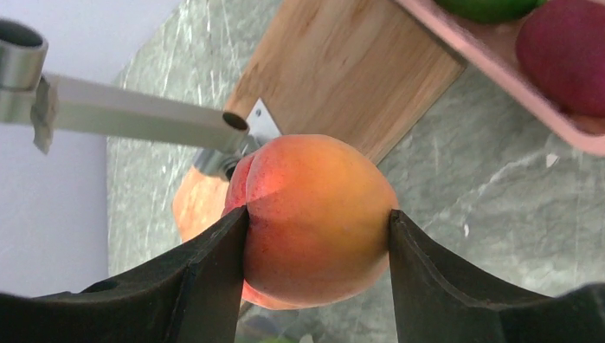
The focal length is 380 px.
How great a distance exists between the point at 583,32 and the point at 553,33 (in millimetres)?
17

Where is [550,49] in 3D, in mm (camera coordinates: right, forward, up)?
(120, 170, 59)

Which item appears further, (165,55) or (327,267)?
(165,55)

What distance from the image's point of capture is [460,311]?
5.9 centimetres

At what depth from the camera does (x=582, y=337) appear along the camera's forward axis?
0.035 metres

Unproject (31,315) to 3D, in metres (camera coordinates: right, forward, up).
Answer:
(-0.031, 0.046, -0.017)

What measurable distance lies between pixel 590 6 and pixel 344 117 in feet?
0.659

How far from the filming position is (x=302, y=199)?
0.128m

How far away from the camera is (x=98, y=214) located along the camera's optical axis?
94.1 centimetres

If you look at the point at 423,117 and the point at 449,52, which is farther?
the point at 423,117

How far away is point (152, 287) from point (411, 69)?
26.5cm

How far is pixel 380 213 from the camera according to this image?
135 mm

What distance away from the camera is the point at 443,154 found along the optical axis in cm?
27.7

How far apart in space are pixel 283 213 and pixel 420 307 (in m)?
0.056

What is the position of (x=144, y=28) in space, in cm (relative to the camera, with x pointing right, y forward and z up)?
(-29.3, 72.3, 26.8)

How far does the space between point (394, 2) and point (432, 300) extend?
0.937ft

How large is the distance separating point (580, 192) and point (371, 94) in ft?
0.559

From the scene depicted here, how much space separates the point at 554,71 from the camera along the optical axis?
0.166 meters

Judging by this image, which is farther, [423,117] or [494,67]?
[423,117]

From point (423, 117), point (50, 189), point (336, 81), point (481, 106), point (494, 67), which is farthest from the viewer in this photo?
point (50, 189)

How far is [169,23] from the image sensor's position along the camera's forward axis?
2.229ft

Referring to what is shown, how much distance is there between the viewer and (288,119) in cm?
39.7

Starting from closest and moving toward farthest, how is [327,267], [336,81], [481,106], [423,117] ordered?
[327,267]
[481,106]
[423,117]
[336,81]
